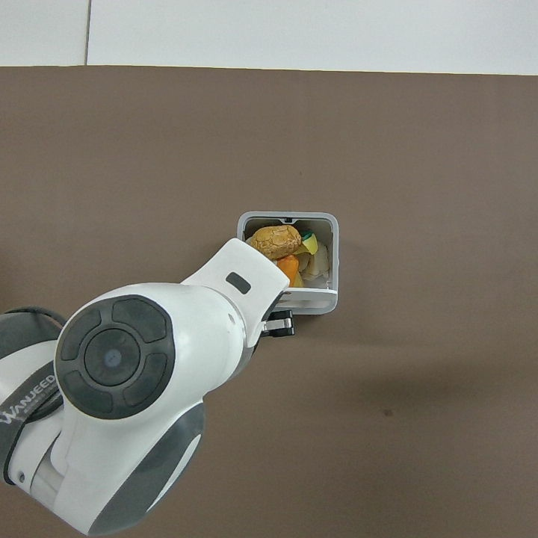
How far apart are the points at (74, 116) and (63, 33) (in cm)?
16.1
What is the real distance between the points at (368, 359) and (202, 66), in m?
0.602
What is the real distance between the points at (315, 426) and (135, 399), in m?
0.601
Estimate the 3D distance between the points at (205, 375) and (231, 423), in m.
0.543
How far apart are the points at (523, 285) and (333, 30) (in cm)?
57.4
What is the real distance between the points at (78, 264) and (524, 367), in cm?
77.6
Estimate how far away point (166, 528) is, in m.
0.821
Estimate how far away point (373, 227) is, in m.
0.893
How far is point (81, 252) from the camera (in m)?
0.879
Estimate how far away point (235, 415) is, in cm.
84.9
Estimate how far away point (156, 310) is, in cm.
30.4
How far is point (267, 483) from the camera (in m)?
0.831
